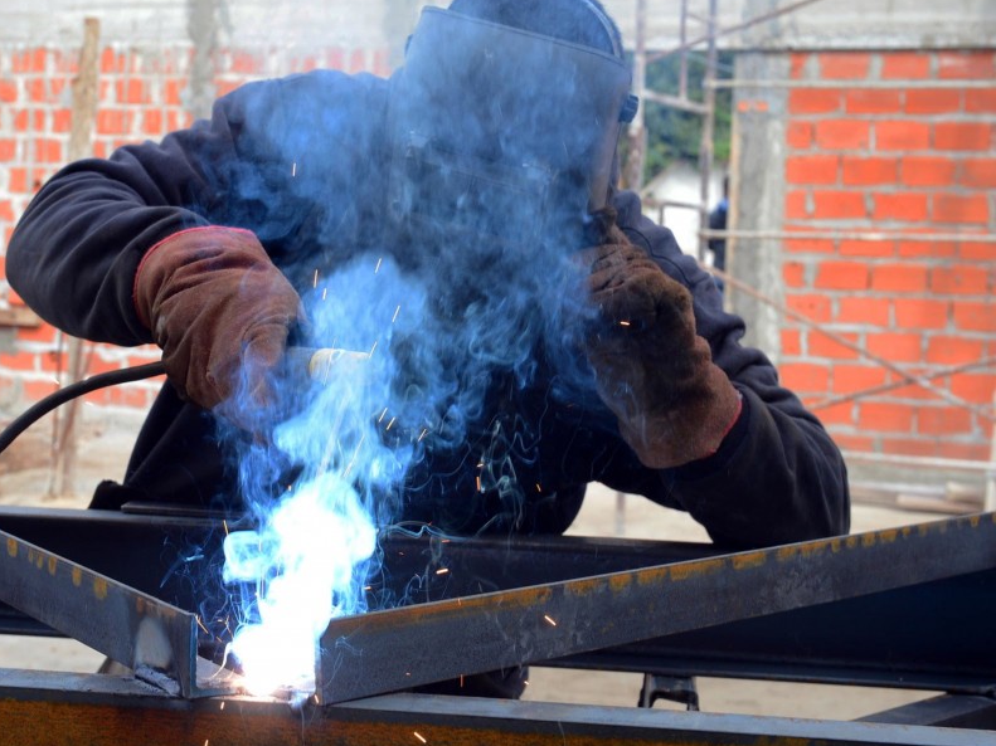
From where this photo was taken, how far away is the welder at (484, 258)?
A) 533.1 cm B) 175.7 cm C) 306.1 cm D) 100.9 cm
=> B) 175.7 cm
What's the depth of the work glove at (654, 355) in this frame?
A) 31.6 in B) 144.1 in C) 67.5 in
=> C) 67.5 in
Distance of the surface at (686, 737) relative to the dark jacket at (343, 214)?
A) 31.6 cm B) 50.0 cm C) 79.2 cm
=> C) 79.2 cm
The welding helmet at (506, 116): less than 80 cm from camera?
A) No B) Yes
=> A) No
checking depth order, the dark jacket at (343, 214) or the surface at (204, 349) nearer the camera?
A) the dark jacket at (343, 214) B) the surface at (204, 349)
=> B) the surface at (204, 349)
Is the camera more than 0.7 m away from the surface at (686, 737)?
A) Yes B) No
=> A) Yes
